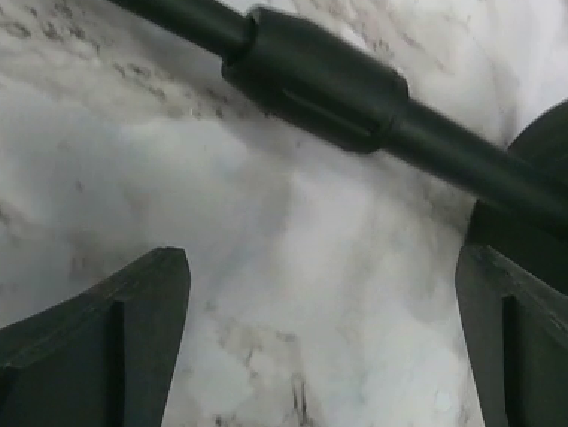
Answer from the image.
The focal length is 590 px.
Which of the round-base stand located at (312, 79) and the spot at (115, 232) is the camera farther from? spot at (115, 232)
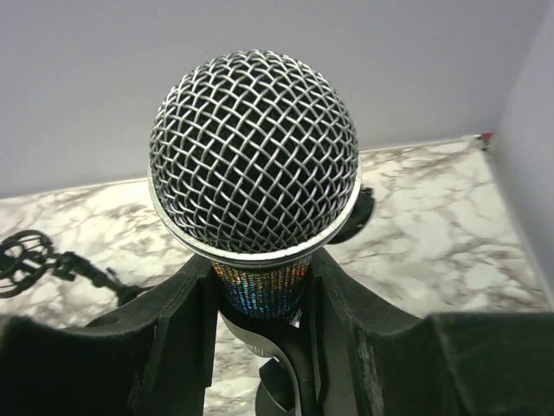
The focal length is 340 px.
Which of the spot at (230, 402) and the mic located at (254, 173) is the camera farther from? spot at (230, 402)
